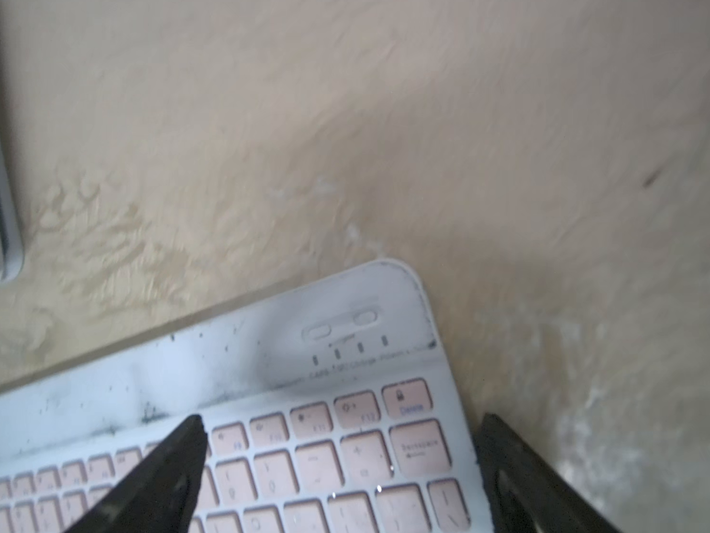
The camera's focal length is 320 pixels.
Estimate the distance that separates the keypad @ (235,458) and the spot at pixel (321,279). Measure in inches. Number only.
2.8
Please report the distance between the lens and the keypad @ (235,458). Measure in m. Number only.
0.120
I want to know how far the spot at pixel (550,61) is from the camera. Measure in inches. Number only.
3.7
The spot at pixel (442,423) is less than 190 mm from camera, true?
yes
